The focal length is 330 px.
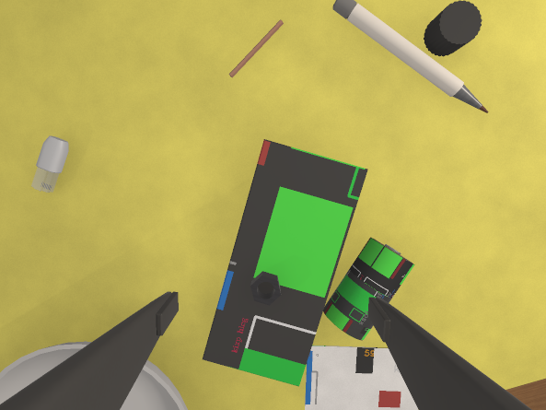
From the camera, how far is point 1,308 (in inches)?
9.79

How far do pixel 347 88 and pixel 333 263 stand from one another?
0.12 metres

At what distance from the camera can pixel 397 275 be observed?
21.2 centimetres

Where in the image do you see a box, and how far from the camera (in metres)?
(290, 248), 0.199 metres

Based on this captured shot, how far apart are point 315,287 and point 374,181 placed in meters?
0.09

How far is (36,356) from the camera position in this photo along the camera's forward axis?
214 mm

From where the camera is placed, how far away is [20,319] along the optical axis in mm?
249

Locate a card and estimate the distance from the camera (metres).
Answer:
[355, 382], 0.253 metres

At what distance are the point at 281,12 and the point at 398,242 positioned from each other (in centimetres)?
18.0

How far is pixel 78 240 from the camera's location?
9.58 inches

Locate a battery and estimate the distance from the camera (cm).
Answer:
(365,282), 21.4 cm

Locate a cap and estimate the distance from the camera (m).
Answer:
[452,28], 0.207 m

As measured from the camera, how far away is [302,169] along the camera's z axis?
19.4 cm

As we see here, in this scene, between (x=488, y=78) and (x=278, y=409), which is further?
(x=278, y=409)

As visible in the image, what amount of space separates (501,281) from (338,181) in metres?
0.15

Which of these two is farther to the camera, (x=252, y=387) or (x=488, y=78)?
(x=252, y=387)

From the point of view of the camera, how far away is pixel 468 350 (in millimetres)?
251

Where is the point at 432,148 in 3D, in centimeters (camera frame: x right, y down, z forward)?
(11.2, -4.0, 23.6)

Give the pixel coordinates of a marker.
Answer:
[404,50]

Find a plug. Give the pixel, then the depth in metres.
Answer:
[50,163], 0.226 metres

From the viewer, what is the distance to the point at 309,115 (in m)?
0.23

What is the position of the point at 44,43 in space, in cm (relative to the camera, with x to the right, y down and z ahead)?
(-15.8, -11.2, 22.9)
